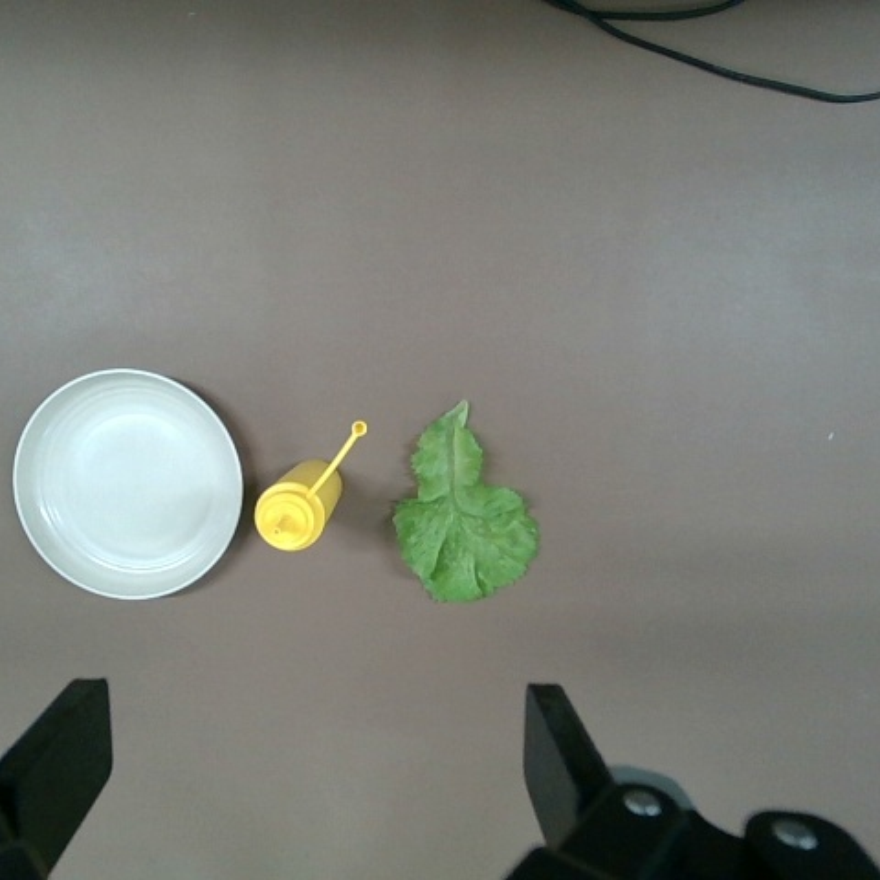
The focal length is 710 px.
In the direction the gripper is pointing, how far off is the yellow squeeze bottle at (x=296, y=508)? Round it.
0.30 metres
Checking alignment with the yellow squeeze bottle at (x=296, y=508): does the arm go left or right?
left
